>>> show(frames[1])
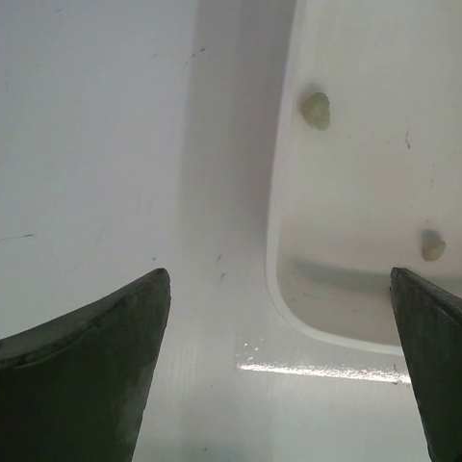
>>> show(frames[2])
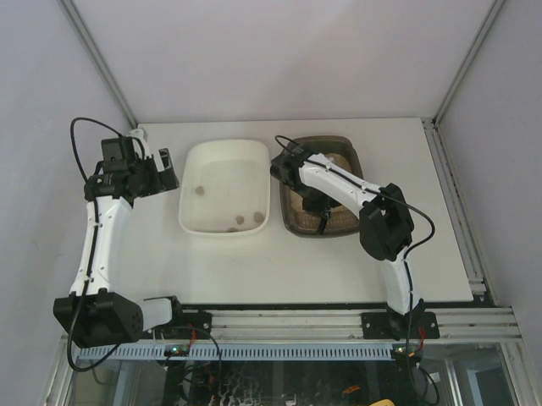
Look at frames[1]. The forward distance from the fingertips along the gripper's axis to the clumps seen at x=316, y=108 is 22.1 cm.
